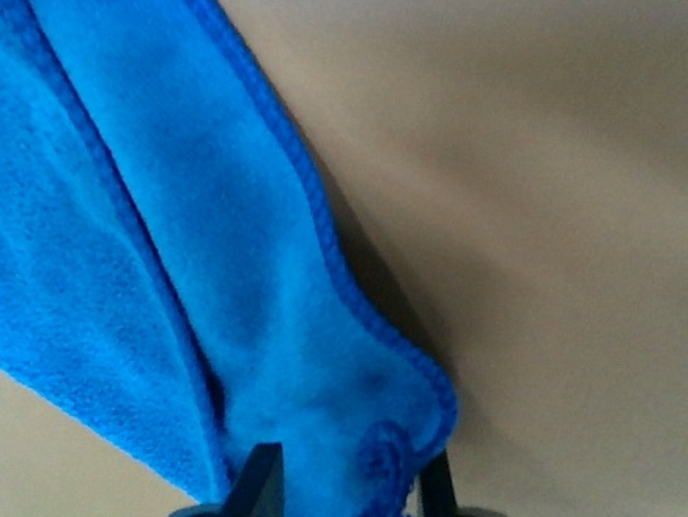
The towel at (200, 241) sits deeper in the scene than pixel (573, 270), by 28 mm.
The vector from pixel (112, 330) to the towel at (200, 241) has a length of 52 mm.
Taking depth into account, pixel (523, 268) and pixel (573, 270) are 10 mm apart.
Seen from the camera, pixel (186, 232) lies at a depth of 144 mm.
The distance of pixel (186, 232) from pixel (156, 311) is about 32 mm.
